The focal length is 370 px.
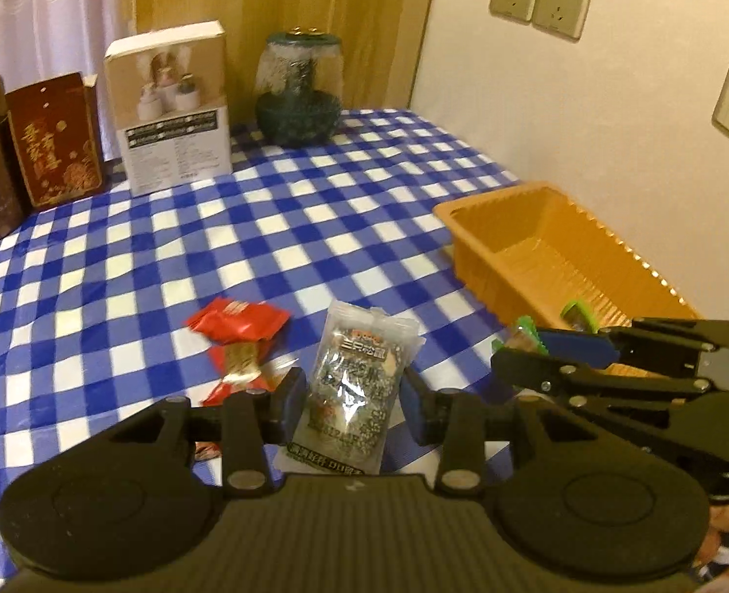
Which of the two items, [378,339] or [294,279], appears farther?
[294,279]

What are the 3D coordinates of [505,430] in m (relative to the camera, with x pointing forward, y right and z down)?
(0.090, 0.039, 0.037)

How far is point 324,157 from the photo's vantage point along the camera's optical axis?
1.581ft

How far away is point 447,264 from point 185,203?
0.974ft

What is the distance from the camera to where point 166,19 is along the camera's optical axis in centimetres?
33.1

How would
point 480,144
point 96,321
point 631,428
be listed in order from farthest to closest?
point 480,144 > point 96,321 > point 631,428

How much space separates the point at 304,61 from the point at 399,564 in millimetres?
491

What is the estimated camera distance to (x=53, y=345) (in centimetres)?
22.3

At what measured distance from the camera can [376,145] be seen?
530mm

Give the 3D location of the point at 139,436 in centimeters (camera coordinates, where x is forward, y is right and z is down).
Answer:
(7.2, -5.4, 3.5)

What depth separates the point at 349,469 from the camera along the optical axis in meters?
0.137

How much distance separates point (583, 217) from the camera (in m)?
0.370

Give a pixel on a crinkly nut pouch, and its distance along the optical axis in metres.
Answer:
(357,388), 0.147 metres

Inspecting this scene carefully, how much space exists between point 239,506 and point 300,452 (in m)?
0.090

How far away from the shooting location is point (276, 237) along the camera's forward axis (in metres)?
0.354

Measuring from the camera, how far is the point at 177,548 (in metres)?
0.040

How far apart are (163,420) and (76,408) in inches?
8.02

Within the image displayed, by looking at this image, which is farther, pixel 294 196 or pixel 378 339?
pixel 294 196
